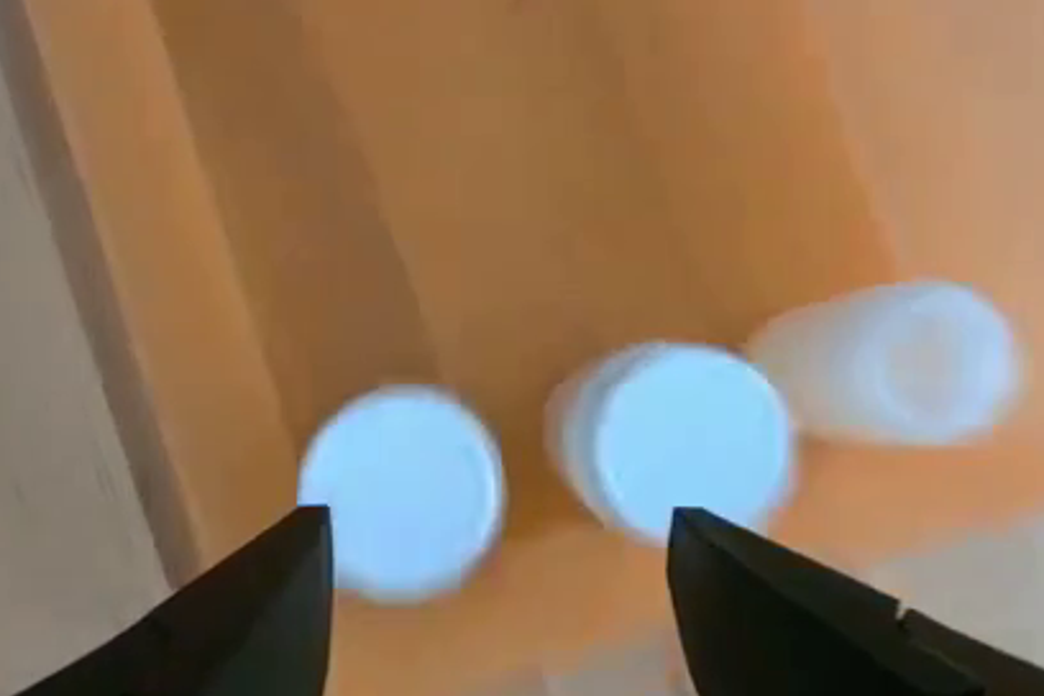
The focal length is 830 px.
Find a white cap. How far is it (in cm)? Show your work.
Location: (400, 466)
Edge pixels: (361, 396), (450, 586)
Apparent size = √((450 − 361)² + (586 − 396)²) = 210 px
Physical size ≈ 3.6 cm
Depth = focal length × physical size ÷ apparent size = 830 × 3.6 ÷ 210 = 14.2 cm
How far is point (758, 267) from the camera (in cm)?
21.0
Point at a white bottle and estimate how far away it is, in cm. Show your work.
Location: (889, 359)
Edge pixels: (884, 287), (884, 443)
Apparent size = 443 − 287 = 156 px
Physical size ≈ 3.0 cm
Depth = focal length × physical size ÷ apparent size = 830 × 3.0 ÷ 156 = 16.0 cm
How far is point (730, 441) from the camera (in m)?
0.139
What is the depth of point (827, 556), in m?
0.209
